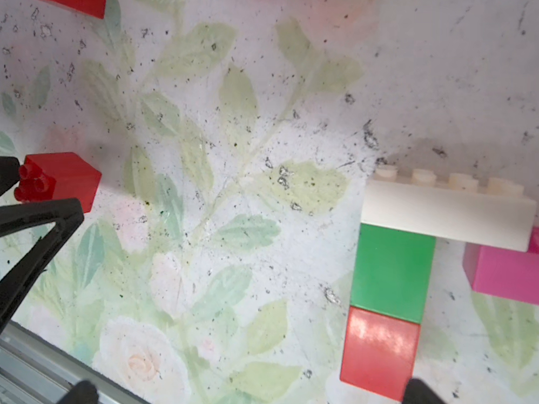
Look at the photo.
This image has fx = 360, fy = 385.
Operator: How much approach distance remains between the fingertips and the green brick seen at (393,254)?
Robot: ~7.1 cm
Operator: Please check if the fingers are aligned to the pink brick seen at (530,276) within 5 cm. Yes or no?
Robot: no
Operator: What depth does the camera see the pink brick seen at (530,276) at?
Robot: ~14.2 cm
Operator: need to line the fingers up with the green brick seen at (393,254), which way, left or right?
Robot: right
